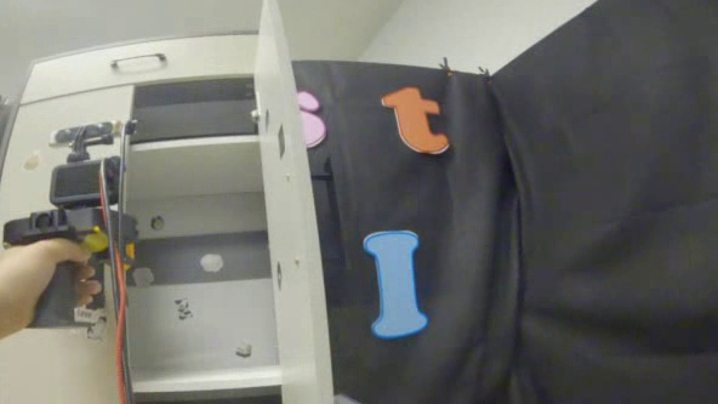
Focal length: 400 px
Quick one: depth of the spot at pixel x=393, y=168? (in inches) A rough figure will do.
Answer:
43 in from the camera.
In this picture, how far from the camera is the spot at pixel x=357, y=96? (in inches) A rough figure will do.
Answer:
The spot at pixel x=357, y=96 sits about 47 in away.
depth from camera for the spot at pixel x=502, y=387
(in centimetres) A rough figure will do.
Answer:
That's 98 cm.
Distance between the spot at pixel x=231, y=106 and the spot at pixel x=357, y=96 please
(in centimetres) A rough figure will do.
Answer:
I get 50 cm.
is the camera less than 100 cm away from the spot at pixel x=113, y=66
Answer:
yes
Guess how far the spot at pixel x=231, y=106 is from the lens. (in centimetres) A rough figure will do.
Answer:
Looks like 79 cm.
